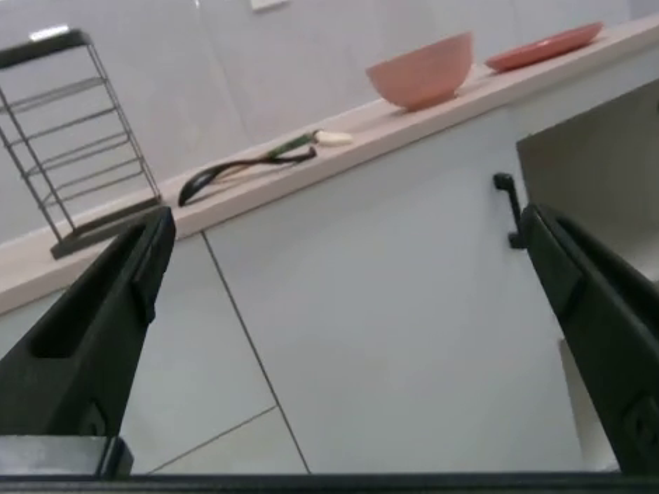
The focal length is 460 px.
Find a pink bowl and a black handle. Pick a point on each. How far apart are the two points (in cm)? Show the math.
Pink bowl: at (418, 80), depth ~ 58.2 cm
Black handle: at (505, 184), depth ~ 55.9 cm
Offset across the image ~ 17.0 cm
Depth offset = 58.2 - 55.9 = 2.3 cm
Distance = sqrt(offset across the image**2 + depth offset**2) = sqrt(17.0**2 + 2.3**2) = 17.2 cm
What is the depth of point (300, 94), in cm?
107.0
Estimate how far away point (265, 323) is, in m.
0.497
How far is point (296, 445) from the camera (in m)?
0.537
